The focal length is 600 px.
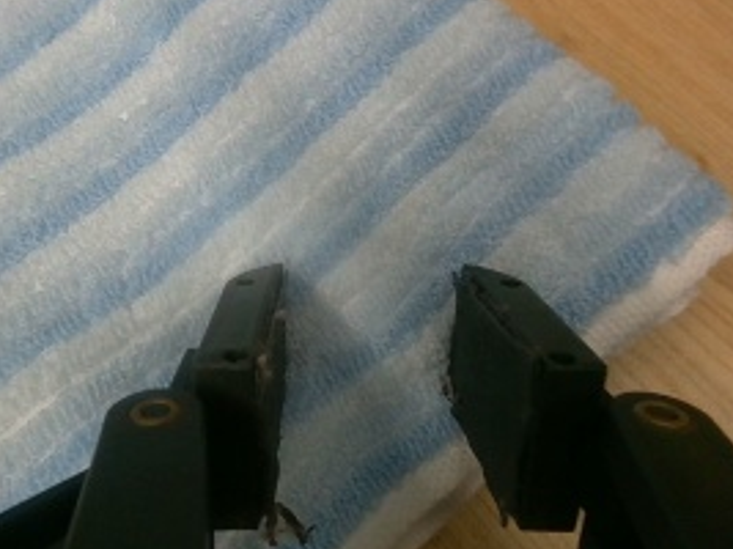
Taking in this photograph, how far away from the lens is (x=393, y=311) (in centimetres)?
9.6

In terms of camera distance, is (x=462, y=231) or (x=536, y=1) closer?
(x=462, y=231)

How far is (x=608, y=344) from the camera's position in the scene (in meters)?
0.098

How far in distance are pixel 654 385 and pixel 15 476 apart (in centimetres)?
11.5

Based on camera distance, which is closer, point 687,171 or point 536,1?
point 687,171

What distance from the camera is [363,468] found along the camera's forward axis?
4.05 inches

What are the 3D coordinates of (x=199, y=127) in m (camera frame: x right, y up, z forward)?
(-0.035, 0.030, 0.122)

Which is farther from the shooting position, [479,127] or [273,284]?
[479,127]

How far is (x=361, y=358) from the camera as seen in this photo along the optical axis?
93 millimetres

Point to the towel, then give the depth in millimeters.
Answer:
(75, 168), 107 millimeters

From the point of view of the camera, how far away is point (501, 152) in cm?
10.4

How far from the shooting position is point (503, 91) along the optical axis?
0.125 meters

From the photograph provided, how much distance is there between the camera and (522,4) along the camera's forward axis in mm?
143

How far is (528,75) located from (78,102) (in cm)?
9.4

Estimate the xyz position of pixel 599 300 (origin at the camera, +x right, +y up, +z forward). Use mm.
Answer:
(36, -4, 98)

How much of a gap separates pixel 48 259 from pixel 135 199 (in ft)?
0.060

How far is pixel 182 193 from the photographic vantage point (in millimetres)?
111

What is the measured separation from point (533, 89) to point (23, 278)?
0.332 ft
